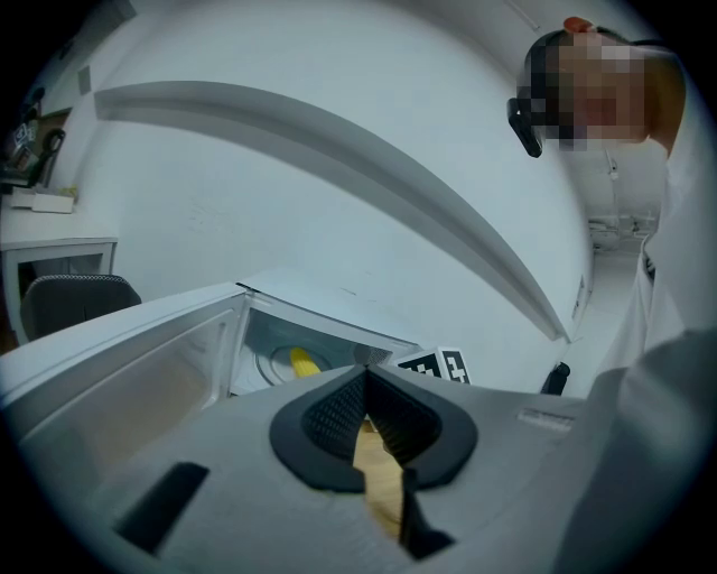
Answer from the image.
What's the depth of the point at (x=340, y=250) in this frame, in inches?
It's about 24.6 inches away.
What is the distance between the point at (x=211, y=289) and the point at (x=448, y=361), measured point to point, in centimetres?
Around 30.3 centimetres, point to point.
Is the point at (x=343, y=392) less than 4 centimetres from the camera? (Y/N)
N
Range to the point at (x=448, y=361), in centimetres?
It's 17.8 centimetres away.
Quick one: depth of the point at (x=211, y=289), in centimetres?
I'd say 16.9 centimetres.
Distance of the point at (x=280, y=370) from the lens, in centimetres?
About 37.4 centimetres.
